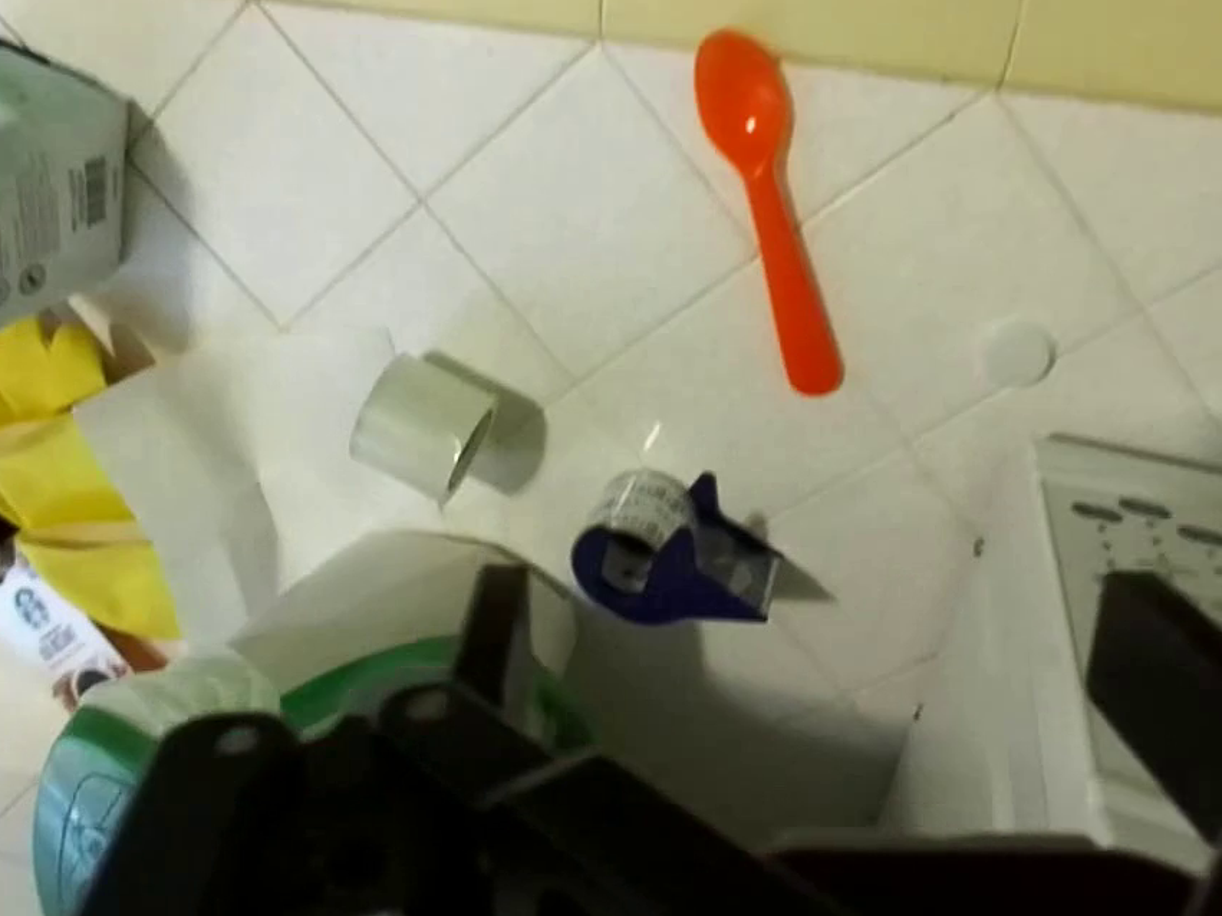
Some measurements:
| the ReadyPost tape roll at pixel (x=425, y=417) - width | 5.4 centimeters |
